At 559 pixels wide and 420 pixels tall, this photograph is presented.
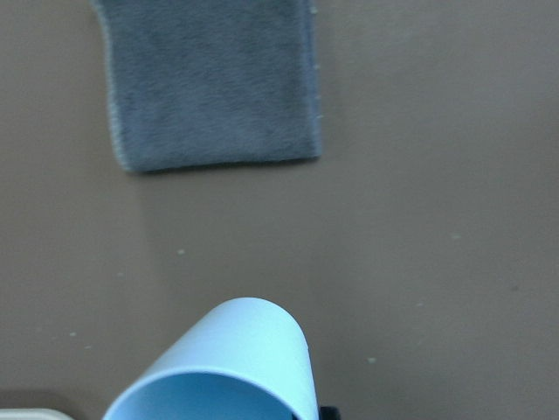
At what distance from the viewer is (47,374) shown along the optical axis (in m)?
0.28

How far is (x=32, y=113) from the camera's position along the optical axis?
274 millimetres

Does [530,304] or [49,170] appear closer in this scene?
[530,304]

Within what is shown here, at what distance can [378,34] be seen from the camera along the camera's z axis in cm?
23.6

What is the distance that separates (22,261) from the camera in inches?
11.06

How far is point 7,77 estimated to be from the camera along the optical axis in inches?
10.86

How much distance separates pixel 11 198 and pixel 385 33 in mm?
269

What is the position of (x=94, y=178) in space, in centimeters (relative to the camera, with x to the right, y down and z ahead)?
(-12.4, -2.0, 26.9)

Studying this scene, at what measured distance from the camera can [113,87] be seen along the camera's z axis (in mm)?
262

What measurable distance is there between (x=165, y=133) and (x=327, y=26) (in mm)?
118

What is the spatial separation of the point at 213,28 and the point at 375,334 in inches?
8.30

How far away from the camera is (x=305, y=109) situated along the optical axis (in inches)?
9.30

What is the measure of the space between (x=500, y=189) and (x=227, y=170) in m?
0.16

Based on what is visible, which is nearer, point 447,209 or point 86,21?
point 447,209

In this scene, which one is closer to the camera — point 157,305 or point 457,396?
point 457,396

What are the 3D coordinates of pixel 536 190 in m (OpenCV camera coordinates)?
(0.145, -0.010, 0.228)

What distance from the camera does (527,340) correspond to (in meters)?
0.23

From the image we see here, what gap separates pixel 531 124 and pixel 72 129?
0.932 feet

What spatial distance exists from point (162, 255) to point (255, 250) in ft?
0.20

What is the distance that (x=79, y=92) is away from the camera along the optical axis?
268 mm

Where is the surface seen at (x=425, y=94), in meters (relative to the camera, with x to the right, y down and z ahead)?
(0.084, -0.066, 0.234)
